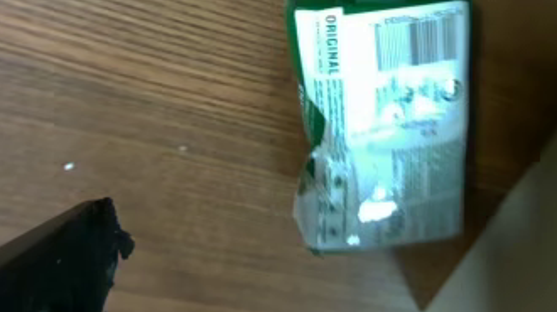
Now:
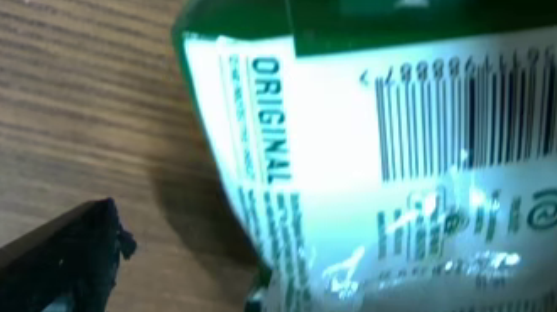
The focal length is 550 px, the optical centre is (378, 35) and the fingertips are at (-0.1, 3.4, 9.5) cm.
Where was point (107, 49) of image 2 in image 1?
[226, 39]
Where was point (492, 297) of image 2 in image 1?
[429, 140]
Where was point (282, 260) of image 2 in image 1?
[333, 116]
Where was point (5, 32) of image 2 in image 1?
[175, 31]
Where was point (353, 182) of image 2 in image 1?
[366, 71]
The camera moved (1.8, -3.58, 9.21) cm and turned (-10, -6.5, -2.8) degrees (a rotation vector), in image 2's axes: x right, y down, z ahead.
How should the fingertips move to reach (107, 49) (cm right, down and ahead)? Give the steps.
Same point in image 1: (226, 39)
Lens distortion: small
Without the rotation = (226, 39) rotated by (10, 6.5, 2.8) degrees = (292, -63)
Shift in x = 292 - 107 = 185 px
Pixels from centre = 292 - 378 = -86 px
Depth = (focal length · move right - pixels from centre · move ahead) / shift = (550 · 1.8 - (-86) · 9.21) / 185 = (990 - (-792.06)) / 185 = 1782.06 / 185 = 9.6 cm
Right of the camera = (x - centre x) · depth / focal length = (107 - 378) · 9.6 / 550 = -4.7 cm
Down from the camera = (y - centre y) · depth / focal length = (49 - 35) · 9.6 / 550 = 0.2 cm
From the fingertips = (right, down, depth) - fingertips = (-4.7, 0.2, 9.6) - (-0.1, 3.4, 9.5) = (-4.6, -3.2, 0.1) cm
Would the fingertips close on that exact spot? no
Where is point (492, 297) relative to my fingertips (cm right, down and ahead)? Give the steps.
Same point in image 1: (429, 140)
Lens distortion: small
Without the rotation = (429, 140) rotated by (10, 6.5, 2.8) degrees = (489, 47)
Shift in y = 47 - 297 = -250 px
Pixels from centre = 47 - 35 = 12 px
Depth = (focal length · move down - pixels from centre · move ahead) / shift = (550 · (-3.58) - 12 · 9.21) / (-250) = (-1969 - 110.52) / (-250) = -2079.52 / (-250) = 8.3 cm
Right of the camera = (x - centre x) · depth / focal length = (492 - 378) · 8.3 / 550 = 1.7 cm
Down from the camera = (y - centre y) · depth / focal length = (297 - 35) · 8.3 / 550 = 4.0 cm
From the fingertips = (right, down, depth) - fingertips = (1.7, 4.0, 8.3) - (-0.1, 3.4, 9.5) = (1.8, 0.6, -1.2) cm
Would the fingertips close on that exact spot? yes
